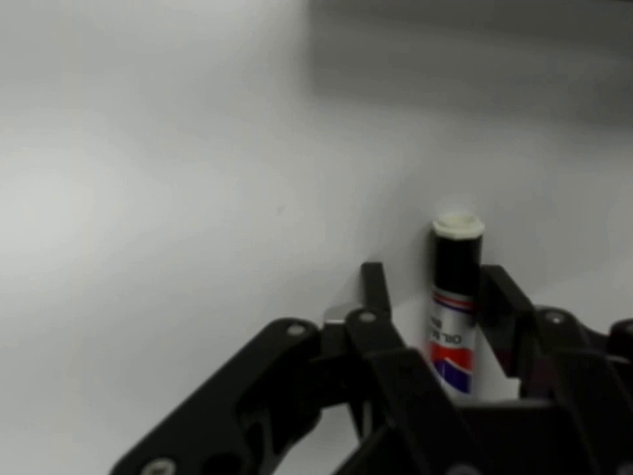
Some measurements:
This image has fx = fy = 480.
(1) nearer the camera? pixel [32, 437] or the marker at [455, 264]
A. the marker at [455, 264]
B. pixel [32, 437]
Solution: A. the marker at [455, 264]
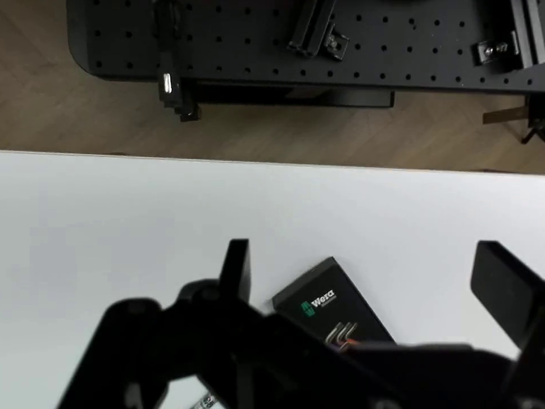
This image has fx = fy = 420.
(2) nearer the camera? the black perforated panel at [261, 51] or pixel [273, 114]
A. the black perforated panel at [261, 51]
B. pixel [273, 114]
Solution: A. the black perforated panel at [261, 51]
